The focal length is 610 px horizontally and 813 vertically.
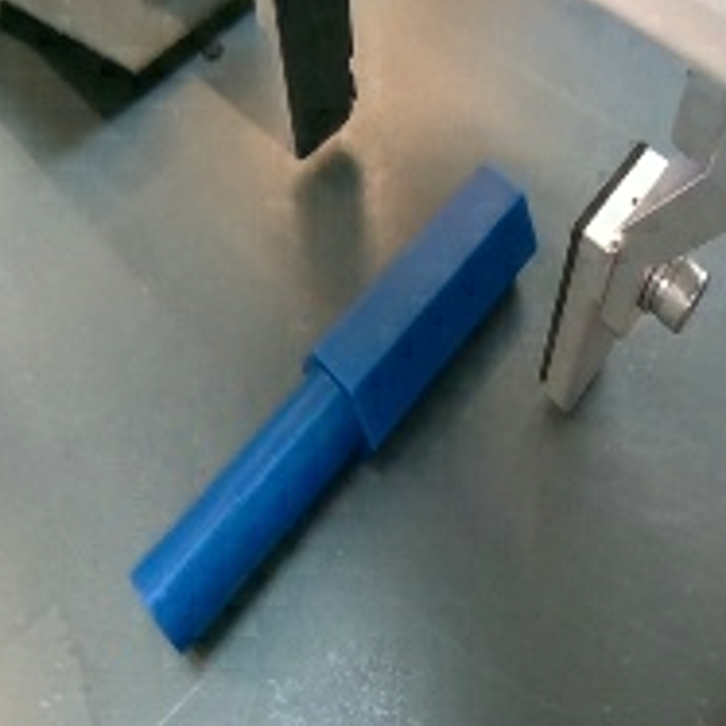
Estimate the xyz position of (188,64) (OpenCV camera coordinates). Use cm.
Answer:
(-5.6, -7.3, 19.9)

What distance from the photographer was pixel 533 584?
0.12m

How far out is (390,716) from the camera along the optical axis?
10.9cm

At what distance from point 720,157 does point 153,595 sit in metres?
0.10

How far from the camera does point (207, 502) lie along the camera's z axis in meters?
0.11

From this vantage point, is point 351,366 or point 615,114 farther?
point 615,114

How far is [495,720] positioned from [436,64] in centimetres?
14.5

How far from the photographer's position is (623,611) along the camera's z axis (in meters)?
0.11

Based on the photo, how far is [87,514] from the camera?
0.431 feet

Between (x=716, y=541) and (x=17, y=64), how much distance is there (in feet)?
0.75

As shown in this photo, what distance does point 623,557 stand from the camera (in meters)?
0.12

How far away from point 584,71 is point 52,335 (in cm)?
16.1

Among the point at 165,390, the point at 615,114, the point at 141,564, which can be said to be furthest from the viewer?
the point at 615,114

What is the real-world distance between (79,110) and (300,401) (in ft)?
0.41

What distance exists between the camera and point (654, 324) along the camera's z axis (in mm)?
140

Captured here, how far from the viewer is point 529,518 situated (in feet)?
0.40

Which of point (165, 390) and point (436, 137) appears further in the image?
point (436, 137)

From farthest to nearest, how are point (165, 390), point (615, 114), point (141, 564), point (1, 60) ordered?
point (1, 60), point (615, 114), point (165, 390), point (141, 564)

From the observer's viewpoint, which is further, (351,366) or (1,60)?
(1,60)

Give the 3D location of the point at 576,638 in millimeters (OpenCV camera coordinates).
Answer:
(40, 39, 111)

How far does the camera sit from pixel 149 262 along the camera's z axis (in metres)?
0.16

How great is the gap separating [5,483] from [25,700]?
37mm

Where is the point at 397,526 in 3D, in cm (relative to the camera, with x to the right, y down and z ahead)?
(0.7, 2.5, 12.4)
